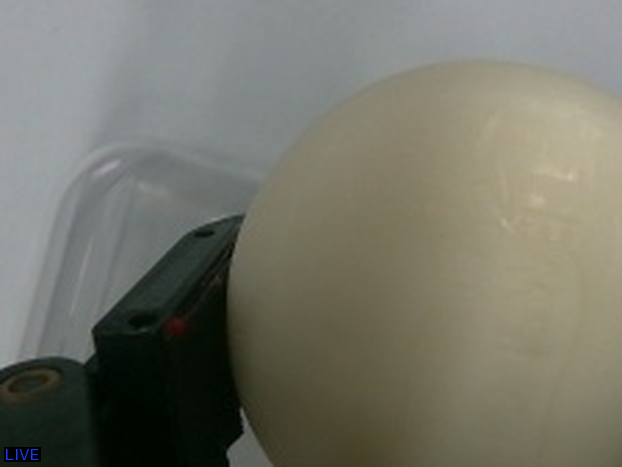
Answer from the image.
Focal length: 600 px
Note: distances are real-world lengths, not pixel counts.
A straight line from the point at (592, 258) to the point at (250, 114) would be 4.3 in long.
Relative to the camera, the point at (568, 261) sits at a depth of 2.5 in.
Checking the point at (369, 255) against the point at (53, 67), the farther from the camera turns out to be the point at (53, 67).
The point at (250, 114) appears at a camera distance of 6.2 in.
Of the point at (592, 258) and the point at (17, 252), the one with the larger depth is the point at (17, 252).
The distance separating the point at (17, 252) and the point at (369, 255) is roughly 5.4 in.
